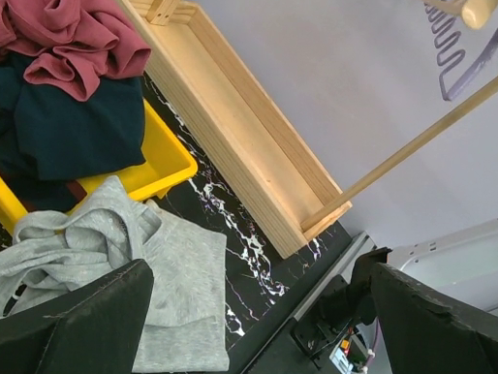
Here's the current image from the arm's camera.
How far to the side of the end effector does the yellow bin at (171, 165) lie?
[1] 13.7 cm to the left
[2] 13.7 cm to the right
1
Side offset from my fingertips to the grey cloth at (60, 252)?
[1] 17.9 cm to the right
[2] 17.9 cm to the left
2
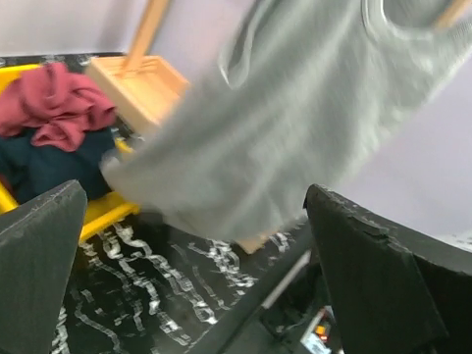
How far to the side of the end effector does the grey cloth at (335, 56) lie?
[1] 11.7 cm to the left
[2] 11.7 cm to the right
2
